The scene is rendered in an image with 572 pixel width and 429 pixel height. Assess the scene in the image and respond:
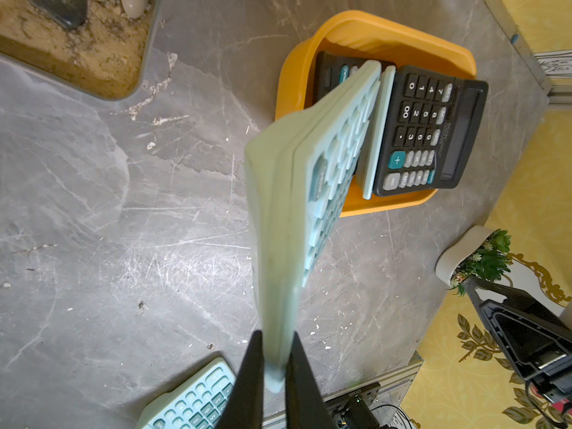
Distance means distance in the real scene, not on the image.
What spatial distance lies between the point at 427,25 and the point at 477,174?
1.092ft

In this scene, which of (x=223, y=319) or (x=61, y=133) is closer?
(x=61, y=133)

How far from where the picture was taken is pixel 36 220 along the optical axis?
0.584 ft

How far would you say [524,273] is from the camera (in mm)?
624

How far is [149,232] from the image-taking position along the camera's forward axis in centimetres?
22.6

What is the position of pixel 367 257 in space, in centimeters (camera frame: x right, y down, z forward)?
(14.0, 6.9, 42.9)

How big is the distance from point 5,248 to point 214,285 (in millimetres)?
184

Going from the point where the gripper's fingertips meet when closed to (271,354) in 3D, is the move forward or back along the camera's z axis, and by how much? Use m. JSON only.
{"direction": "back", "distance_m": 0.019}

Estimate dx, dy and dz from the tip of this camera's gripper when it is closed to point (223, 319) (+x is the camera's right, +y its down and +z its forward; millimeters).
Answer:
(-77, 82, 219)

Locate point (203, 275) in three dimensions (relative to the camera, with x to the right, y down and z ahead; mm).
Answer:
(-97, 67, 275)

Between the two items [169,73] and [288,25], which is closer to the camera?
[169,73]

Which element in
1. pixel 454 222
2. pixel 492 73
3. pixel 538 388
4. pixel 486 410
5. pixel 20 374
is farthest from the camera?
pixel 486 410

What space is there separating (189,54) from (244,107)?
62 mm

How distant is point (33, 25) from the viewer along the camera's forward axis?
4.74 inches

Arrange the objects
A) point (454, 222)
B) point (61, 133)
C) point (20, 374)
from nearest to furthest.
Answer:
point (61, 133) < point (20, 374) < point (454, 222)

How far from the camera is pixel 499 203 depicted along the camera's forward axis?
26.47 inches

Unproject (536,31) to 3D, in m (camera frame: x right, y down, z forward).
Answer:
(0.427, -0.293, 0.431)

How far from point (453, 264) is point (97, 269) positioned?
0.631 metres

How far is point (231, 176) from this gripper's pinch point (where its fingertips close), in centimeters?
18.1

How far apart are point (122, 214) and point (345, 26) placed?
0.790 feet

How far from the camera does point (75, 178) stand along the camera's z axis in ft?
0.594

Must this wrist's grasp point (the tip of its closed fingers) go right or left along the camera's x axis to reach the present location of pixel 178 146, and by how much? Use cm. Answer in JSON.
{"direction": "left", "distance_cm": 9.2}

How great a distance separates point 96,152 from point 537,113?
31.64 inches

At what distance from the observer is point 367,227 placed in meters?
0.398

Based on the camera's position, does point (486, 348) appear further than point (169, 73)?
Yes

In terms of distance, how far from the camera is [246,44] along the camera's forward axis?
21.0cm

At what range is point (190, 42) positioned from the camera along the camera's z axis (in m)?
0.187
